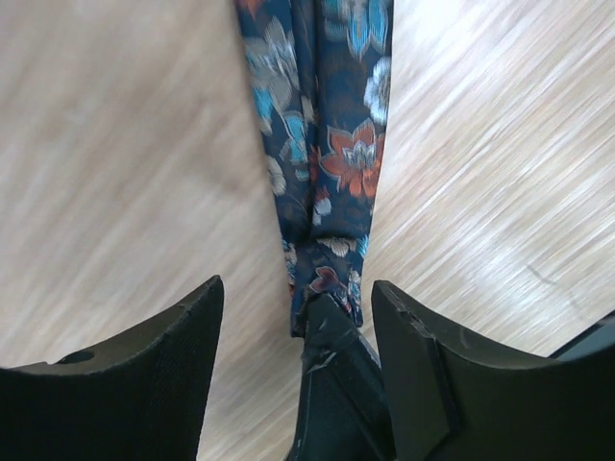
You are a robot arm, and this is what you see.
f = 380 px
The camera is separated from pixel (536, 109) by 183 millimeters.
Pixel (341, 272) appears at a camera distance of 190 millimeters.
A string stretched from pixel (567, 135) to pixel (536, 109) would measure 25 millimeters.
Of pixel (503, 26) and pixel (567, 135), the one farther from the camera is pixel (567, 135).
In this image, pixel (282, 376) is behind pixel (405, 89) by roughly 79 millimeters.
